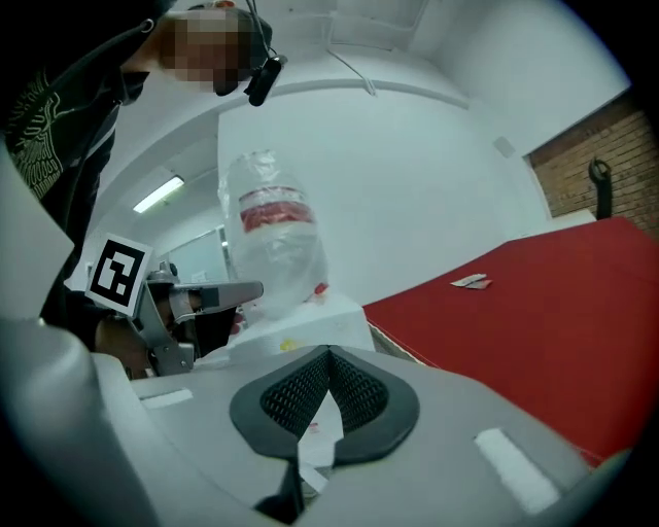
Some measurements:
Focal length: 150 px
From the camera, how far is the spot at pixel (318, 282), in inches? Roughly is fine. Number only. 14
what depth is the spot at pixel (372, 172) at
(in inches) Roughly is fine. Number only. 26
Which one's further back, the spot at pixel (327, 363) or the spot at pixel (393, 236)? spot at pixel (393, 236)
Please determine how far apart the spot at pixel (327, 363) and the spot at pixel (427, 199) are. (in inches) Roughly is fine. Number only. 33
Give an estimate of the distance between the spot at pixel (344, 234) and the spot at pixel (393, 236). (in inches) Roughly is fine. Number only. 9
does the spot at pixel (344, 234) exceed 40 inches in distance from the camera No.
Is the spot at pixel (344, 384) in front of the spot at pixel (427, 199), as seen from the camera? Yes.
